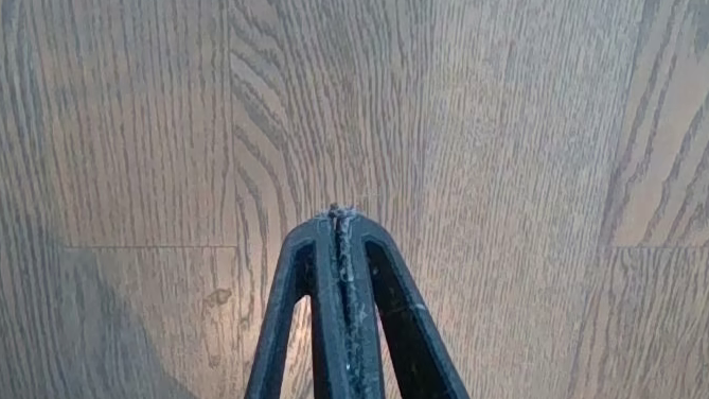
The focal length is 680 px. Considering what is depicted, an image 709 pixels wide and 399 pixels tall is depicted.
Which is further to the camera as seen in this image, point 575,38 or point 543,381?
point 543,381

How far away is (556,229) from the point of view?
476 mm

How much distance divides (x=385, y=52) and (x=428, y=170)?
0.081 meters

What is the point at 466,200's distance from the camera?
18.37 inches

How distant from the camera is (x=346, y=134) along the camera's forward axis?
44.8 centimetres

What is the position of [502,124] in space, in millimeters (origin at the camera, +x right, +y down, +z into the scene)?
(92, -46, 452)

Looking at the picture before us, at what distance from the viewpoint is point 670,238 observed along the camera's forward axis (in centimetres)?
48.4

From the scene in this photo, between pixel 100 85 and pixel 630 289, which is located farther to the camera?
pixel 630 289

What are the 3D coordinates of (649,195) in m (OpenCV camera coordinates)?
(0.192, 0.000, 0.473)

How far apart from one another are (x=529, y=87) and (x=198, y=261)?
0.806 ft

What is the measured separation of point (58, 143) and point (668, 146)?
0.396 meters

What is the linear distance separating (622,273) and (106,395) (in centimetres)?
38.9

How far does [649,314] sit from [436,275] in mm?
155

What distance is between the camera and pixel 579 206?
0.472 m

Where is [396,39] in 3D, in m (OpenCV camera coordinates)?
(0.024, -0.096, 0.433)

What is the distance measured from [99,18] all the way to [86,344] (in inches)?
9.24

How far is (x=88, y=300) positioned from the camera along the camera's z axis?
0.476 m

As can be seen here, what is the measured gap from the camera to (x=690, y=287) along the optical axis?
0.496 meters

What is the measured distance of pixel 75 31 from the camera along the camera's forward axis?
41.8 centimetres

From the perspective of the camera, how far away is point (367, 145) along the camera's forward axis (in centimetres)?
45.2

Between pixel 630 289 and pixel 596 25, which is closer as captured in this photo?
pixel 596 25
